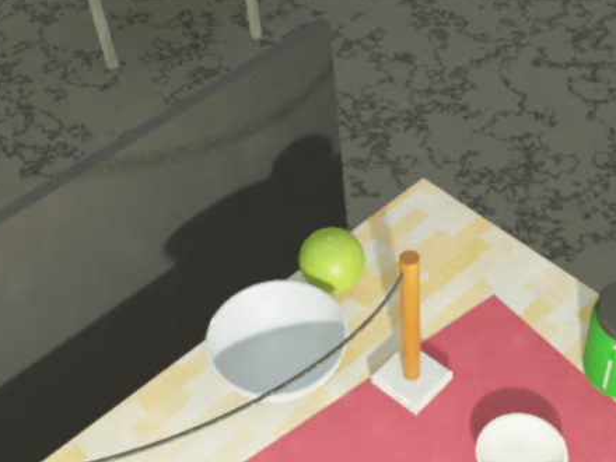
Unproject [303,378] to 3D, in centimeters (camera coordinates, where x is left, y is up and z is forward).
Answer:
(0.5, -16.4, 110.7)

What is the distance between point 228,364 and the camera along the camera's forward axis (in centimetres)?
110.9

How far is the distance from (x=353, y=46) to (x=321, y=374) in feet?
5.105

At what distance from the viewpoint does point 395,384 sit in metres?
1.078

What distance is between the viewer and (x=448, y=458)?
3.377 feet

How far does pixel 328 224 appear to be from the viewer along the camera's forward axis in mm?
1546

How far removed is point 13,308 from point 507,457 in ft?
1.942

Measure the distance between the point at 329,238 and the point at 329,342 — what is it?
4.72 inches

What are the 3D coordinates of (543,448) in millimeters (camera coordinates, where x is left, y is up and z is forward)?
(-244, -225, 1021)

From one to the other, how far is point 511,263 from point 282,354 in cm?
30.2

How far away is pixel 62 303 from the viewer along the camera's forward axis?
4.034 ft

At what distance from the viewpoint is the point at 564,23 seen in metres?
2.509

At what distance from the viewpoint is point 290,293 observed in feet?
3.749

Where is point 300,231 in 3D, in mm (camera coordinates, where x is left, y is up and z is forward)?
(12, -1, 1503)

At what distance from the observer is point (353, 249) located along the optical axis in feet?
3.773

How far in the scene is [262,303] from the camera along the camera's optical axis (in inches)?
45.15
